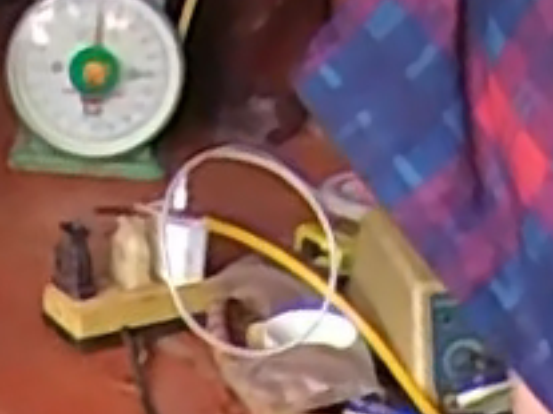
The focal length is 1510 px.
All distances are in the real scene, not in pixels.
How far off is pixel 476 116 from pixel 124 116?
63.1 centimetres

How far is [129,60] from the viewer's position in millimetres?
1164

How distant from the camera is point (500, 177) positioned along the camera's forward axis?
552mm

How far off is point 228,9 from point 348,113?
2.045 feet

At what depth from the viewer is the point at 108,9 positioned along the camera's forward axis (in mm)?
1179

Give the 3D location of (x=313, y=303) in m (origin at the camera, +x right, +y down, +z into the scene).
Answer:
(0.022, 0.058, 0.915)

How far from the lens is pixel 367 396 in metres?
0.84

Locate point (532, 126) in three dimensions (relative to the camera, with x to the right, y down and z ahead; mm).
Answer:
(87, -27, 526)

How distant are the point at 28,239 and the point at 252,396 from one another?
29.3 cm

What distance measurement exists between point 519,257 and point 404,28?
91 millimetres

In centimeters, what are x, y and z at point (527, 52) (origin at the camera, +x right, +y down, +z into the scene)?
(8.3, -5.2, 51.8)

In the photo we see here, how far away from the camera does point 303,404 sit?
2.729 feet

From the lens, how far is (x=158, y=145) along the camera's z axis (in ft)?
3.86

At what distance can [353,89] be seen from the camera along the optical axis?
21.60 inches

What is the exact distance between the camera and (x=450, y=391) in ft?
2.88

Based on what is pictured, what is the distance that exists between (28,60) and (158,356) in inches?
13.31

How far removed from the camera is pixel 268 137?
1.25 metres
